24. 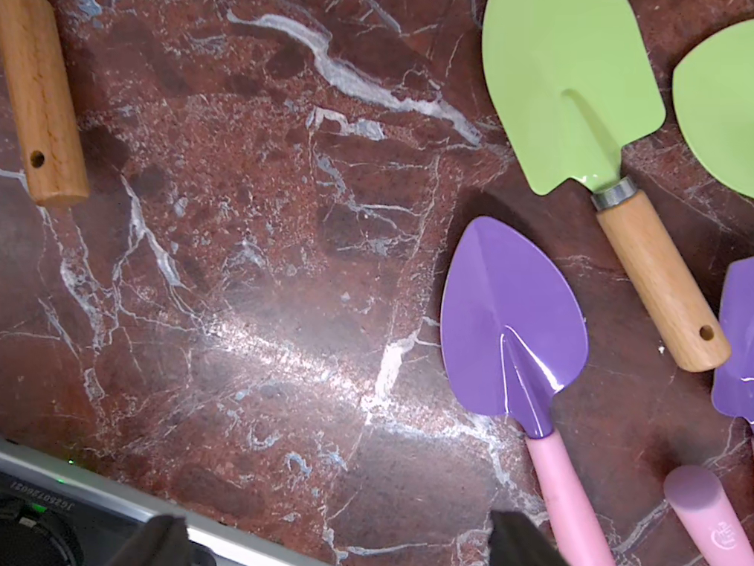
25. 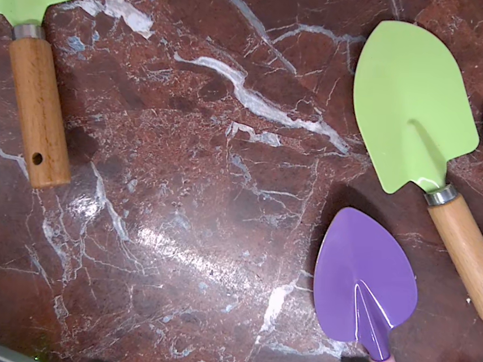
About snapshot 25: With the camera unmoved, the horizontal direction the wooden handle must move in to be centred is right.
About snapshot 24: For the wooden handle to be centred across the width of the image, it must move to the left.
